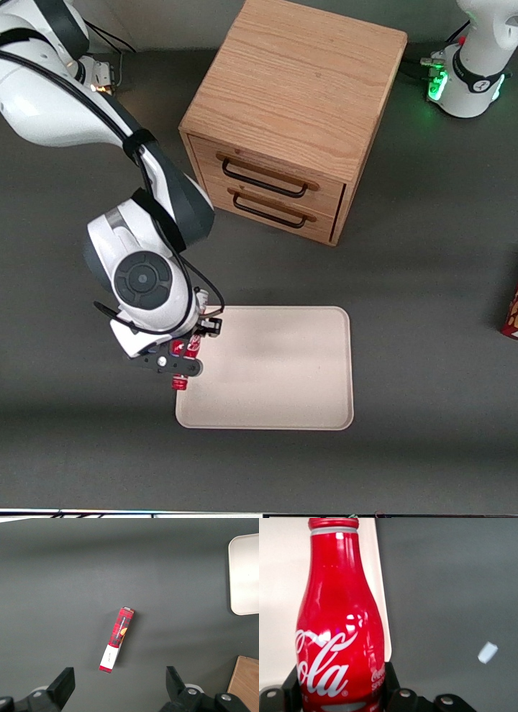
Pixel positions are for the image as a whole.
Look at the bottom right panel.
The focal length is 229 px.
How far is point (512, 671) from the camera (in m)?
0.337
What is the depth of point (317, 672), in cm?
11.0
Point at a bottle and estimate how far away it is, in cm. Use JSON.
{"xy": [336, 624], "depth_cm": 10.8}
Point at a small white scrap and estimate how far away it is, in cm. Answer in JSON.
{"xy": [486, 653], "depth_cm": 33.0}
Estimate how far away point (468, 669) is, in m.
0.333
